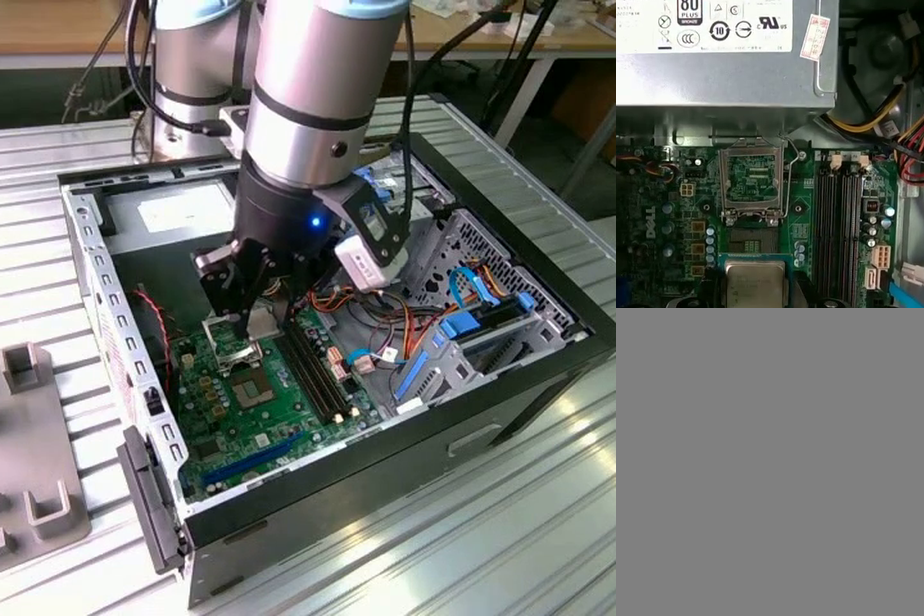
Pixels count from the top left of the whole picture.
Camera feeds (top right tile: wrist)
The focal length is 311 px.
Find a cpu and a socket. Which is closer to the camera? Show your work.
Cpu: pixel (754, 288), depth ≈ 15.9 cm
Socket: pixel (751, 180), depth ≈ 25.2 cm
Comparison: 15.9 < 25.2
Closer: cpu
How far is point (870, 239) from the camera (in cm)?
24.3
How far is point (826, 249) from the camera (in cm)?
25.1
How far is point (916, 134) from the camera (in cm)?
21.1
